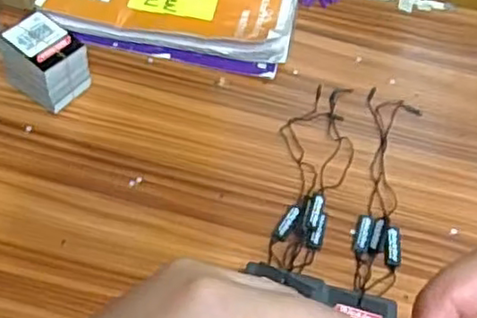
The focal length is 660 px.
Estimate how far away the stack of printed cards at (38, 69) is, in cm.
49.0
